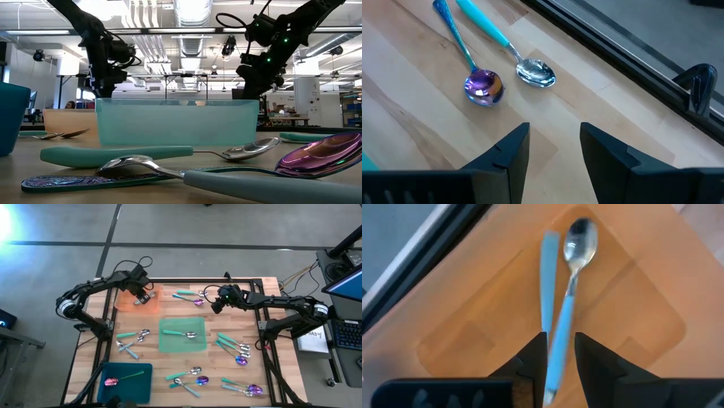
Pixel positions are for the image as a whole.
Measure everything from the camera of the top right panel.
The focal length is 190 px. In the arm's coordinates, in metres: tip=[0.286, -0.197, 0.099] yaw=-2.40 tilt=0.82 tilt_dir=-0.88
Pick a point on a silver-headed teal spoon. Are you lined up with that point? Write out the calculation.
Silver-headed teal spoon: pixel (536, 72)
Where the gripper would land if it went straight down: (547, 160)
Offset right in the picture ~ -0.014 m
Offset up in the picture ~ 0.101 m
Picture right, in the arm's axes = (cos(yaw), sin(yaw)) = (cos(-2.40), sin(-2.40)) = (-0.737, -0.675)
Picture up, in the arm's axes = (-sin(yaw), cos(yaw)) = (0.675, -0.737)
Move = offset right * picture right + offset up * picture up = -0.014 * (-0.737, -0.675) + 0.101 * (0.675, -0.737) = (0.078, -0.065) m
New position = tip + move = (0.286, -0.197) + (0.078, -0.065) = (0.364, -0.262) m
Length of the move = sqrt(0.078**2 + (-0.065)**2) = 0.102 m
Lined up (within 0.02 m)? 0.102 >= 0.02, so no
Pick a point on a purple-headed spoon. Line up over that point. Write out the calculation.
Purple-headed spoon: pixel (482, 88)
Where the gripper would land if it went straight down: (547, 160)
Offset right in the picture ~ -0.072 m
Offset up in the picture ~ 0.070 m
Picture right, in the arm's axes = (cos(yaw), sin(yaw)) = (cos(-2.40), sin(-2.40)) = (-0.737, -0.675)
Picture up, in the arm's axes = (-sin(yaw), cos(yaw)) = (0.675, -0.737)
Move = offset right * picture right + offset up * picture up = -0.072 * (-0.737, -0.675) + 0.070 * (0.675, -0.737) = (0.100, -0.003) m
New position = tip + move = (0.286, -0.197) + (0.100, -0.003) = (0.386, -0.200) m
Length of the move = sqrt(0.100**2 + (-0.003)**2) = 0.100 m
Lined up already (within 0.02 m)? 0.100 >= 0.02, so no
